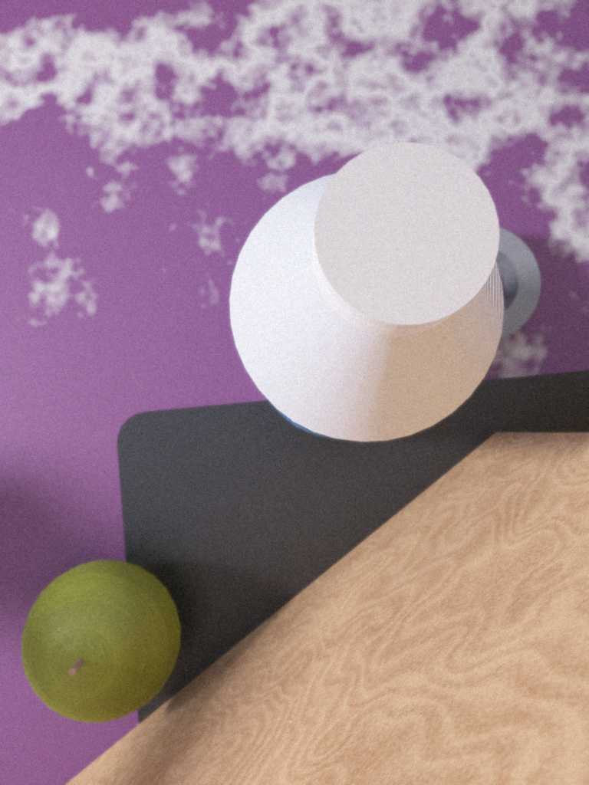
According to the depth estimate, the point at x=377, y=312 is 0.109 m from the camera.
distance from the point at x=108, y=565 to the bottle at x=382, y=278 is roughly 0.206 m
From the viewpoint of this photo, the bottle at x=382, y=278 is 0.109 m away.
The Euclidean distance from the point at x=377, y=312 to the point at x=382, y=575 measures 0.149 m.
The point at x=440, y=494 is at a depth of 0.281 m.
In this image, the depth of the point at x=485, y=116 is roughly 0.319 m.
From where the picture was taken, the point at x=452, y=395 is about 0.162 m away.
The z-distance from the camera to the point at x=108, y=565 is 0.273 m.
